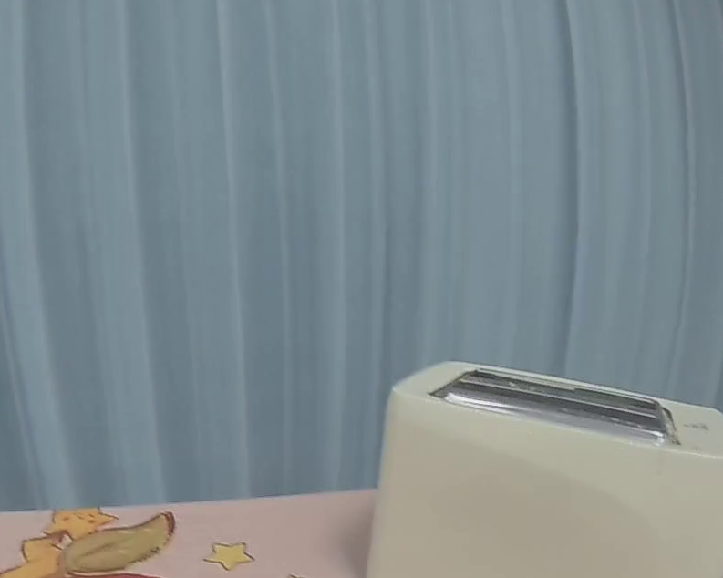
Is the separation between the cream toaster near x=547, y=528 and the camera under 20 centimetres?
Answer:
No
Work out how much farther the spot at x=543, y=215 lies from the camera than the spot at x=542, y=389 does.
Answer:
Around 77.9 centimetres
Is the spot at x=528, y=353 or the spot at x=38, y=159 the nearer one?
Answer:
The spot at x=38, y=159
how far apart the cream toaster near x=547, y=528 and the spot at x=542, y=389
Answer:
Around 10.3 centimetres
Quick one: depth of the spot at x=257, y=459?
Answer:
Around 93.5 centimetres
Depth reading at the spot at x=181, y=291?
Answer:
Around 86.8 centimetres
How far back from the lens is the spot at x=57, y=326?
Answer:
Around 79.1 centimetres
